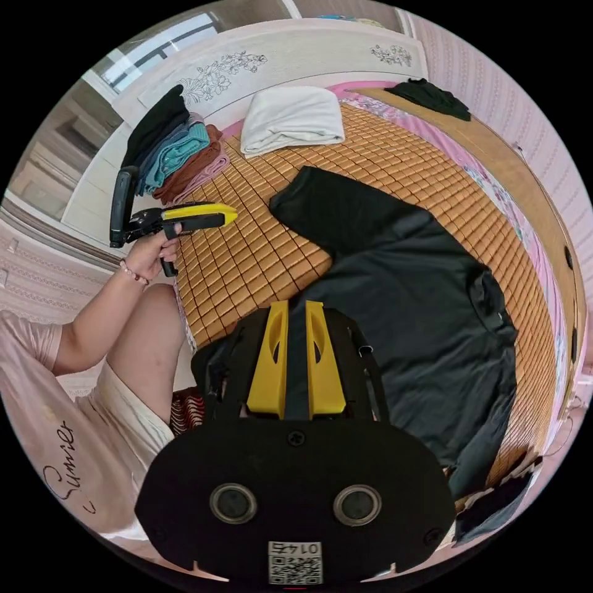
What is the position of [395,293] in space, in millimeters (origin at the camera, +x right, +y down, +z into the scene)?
(171, -19, 278)

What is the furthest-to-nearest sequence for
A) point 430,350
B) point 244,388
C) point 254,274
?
point 254,274 → point 430,350 → point 244,388

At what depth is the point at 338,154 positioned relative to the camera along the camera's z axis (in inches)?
14.27

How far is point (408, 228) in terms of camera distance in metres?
0.288

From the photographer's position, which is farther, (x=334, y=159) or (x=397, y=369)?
(x=334, y=159)

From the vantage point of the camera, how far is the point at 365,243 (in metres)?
0.304

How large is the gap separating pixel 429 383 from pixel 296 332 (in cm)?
26.4

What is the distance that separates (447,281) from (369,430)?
350 millimetres

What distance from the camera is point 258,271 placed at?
13.52 inches

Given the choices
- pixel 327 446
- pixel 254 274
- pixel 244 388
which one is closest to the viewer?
pixel 327 446

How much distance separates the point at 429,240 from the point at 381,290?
0.157 metres

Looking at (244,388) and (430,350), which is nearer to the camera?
(244,388)

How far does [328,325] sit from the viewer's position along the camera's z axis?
0.096 metres

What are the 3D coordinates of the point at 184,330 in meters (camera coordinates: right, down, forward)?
(-0.269, 0.062, 0.361)

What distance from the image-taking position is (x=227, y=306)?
1.130 ft

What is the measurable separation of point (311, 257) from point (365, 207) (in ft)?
0.534

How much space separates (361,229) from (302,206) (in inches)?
5.48

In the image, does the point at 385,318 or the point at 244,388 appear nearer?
the point at 244,388

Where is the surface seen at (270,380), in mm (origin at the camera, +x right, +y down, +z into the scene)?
(-11, 32, 68)

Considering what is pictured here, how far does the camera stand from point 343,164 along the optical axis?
0.354 m

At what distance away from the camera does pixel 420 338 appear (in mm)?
257

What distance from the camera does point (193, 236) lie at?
40.9cm

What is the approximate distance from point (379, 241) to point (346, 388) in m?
0.311
